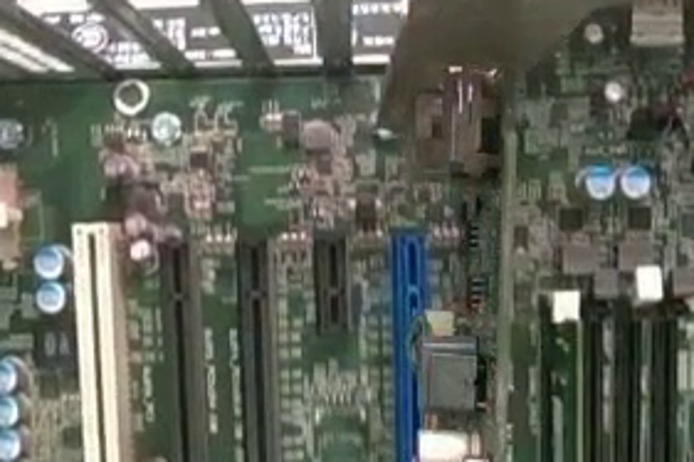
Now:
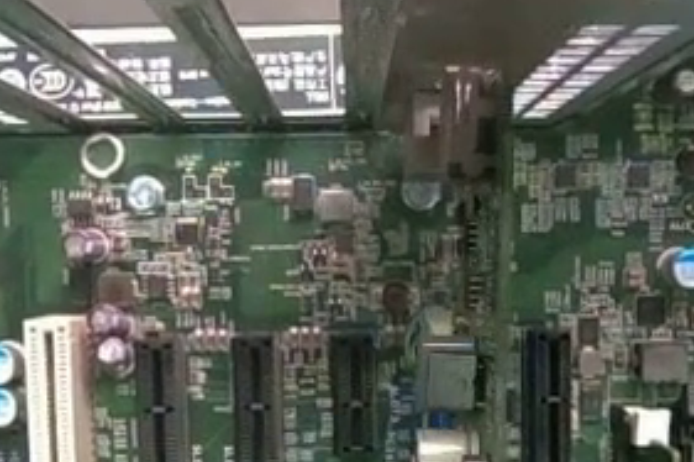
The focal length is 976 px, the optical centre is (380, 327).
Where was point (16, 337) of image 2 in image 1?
[63, 241]
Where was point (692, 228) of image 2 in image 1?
[604, 152]
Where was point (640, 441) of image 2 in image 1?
[557, 319]
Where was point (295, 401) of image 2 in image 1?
[286, 293]
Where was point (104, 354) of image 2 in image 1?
[135, 253]
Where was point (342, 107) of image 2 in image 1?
[320, 57]
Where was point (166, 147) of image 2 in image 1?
[182, 90]
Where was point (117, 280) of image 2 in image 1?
[143, 196]
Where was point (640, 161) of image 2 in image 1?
[561, 99]
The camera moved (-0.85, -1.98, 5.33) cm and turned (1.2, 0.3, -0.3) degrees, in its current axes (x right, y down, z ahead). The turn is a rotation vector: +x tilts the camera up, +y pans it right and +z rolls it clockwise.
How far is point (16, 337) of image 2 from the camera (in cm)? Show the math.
Match in image 1: (63, 241)
Lens distortion: small
Corrected for the turn = (63, 241) rotated by (-1.2, -0.3, 0.3) degrees = (58, 260)
Disparity in y = 260 - 337 = -77 px
Pixels from centre = 260 - 327 = -67 px
Depth = (focal length * move down - pixels from centre * move ahead) / disparity = (976 * (-1.98) - (-67) * 5.33) / (-77) = (-1932.48 - (-357.11)) / (-77) = -1575.37 / (-77) = 20.5 cm
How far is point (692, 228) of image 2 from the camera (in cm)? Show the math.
Match in image 1: (604, 152)
Lens distortion: small
Corrected for the turn = (604, 152) rotated by (-1.2, -0.3, 0.3) degrees = (599, 174)
Disparity in x = 599 - 692 = -93 px
Pixels from centre = 599 - 380 = 219 px
Depth = (focal length * move right - pixels from centre * move ahead) / disparity = (976 * (-0.85) - 219 * 5.33) / (-93) = (-829.6 - 1167.27) / (-93) = -1996.87 / (-93) = 21.5 cm
